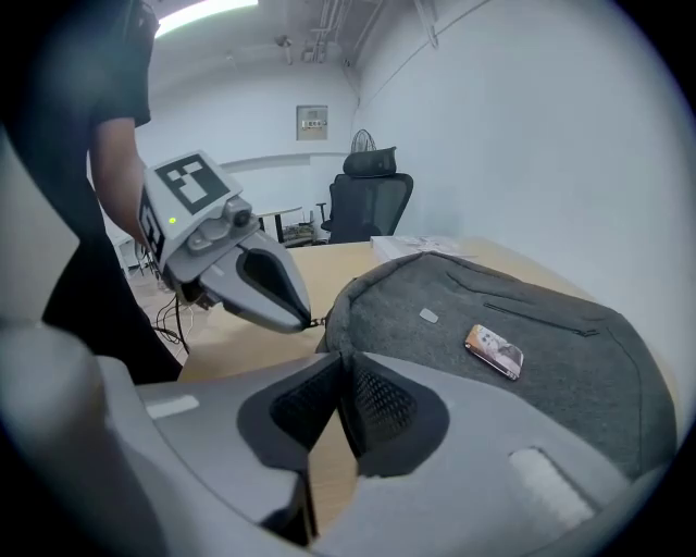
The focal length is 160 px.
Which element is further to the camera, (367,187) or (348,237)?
(348,237)

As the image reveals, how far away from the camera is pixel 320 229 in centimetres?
238.3

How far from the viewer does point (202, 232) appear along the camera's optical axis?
0.109 m

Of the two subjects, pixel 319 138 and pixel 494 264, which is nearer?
pixel 494 264

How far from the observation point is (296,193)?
7.177 feet

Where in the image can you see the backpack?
(522, 326)

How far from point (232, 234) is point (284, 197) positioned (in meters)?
2.438

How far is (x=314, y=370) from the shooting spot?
8.3 cm

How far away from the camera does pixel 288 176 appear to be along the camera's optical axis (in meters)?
2.066

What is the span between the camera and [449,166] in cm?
77.4

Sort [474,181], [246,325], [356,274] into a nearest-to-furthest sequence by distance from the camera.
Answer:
[246,325] < [356,274] < [474,181]

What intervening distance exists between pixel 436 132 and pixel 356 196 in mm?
694

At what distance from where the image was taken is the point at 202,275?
110 mm

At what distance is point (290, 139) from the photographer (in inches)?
71.56

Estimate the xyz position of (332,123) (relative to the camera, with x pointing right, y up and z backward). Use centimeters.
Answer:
(-21.6, 209.5, -182.5)

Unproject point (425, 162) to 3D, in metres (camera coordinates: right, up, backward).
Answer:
(0.535, 0.761, -0.944)

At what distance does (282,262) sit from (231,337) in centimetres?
14.4

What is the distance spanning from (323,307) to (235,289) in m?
0.156
